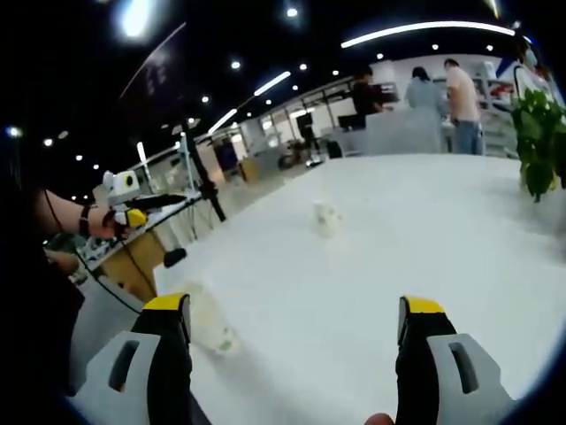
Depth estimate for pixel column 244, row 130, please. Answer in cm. 552.4 cm
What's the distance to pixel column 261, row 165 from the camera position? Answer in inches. 218.3 in
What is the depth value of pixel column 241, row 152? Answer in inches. 225.4 in
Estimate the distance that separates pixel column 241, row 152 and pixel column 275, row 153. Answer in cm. 112.2 cm
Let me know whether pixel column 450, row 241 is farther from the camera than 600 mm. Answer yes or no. No
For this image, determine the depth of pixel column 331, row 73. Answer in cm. 432.5 cm
